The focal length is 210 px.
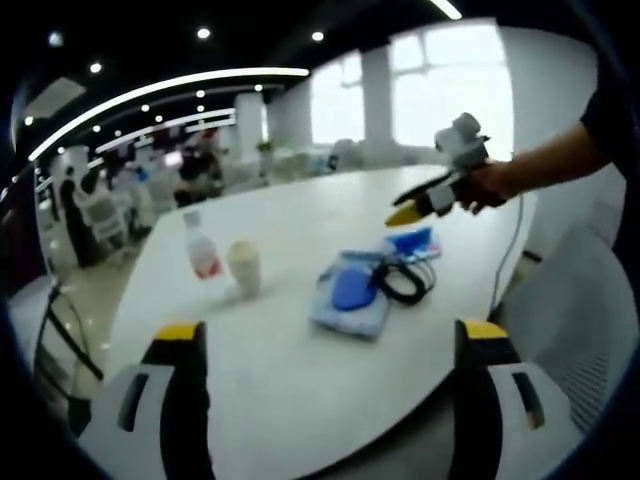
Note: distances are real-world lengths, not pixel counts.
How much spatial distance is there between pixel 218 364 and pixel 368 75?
3815 mm

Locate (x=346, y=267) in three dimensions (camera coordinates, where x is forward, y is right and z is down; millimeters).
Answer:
(425, 38, 67)

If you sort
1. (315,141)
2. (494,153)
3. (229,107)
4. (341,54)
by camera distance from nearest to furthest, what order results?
(494,153), (341,54), (315,141), (229,107)

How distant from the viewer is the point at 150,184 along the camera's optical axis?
189.3 cm

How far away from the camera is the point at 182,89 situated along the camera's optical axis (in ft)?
10.599

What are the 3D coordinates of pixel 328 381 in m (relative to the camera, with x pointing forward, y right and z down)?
(0.213, 0.001, 0.178)

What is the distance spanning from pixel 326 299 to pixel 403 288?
0.143m

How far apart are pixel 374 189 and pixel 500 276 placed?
0.772 m

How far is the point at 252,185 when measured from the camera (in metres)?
2.455

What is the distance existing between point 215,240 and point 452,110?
274.0 cm

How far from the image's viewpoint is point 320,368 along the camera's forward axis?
231mm

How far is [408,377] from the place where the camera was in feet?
0.672

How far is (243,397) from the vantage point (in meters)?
0.185

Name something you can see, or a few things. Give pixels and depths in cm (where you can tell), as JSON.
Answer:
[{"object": "paper cup", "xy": [244, 267], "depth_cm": 34.2}, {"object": "plastic bottle", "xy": [201, 250], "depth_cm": 29.2}, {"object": "white table", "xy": [300, 390], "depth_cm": 20.2}, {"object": "black cable coil", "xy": [403, 281]}, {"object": "small blue packet", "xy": [412, 240], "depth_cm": 46.6}]

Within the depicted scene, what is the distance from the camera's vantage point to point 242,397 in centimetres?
18.4

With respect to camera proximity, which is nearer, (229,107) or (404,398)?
(404,398)

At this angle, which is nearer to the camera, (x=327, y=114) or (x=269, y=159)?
(x=269, y=159)

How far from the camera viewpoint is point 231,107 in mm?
5030
